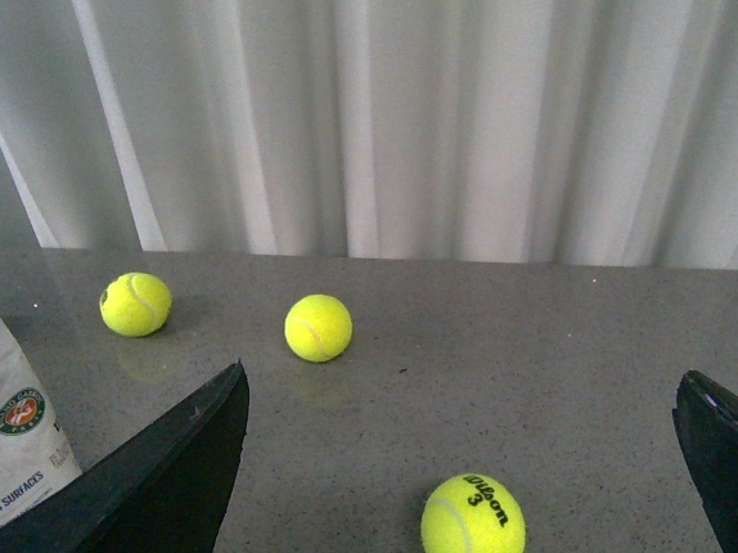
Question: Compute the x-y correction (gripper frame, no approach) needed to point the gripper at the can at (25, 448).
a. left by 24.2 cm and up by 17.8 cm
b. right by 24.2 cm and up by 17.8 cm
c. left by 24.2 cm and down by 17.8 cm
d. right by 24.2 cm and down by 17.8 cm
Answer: c

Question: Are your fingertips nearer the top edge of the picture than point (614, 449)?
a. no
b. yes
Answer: b

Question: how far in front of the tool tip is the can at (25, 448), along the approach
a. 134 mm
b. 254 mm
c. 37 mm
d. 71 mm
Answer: a

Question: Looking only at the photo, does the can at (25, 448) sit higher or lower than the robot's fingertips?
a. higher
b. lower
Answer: b

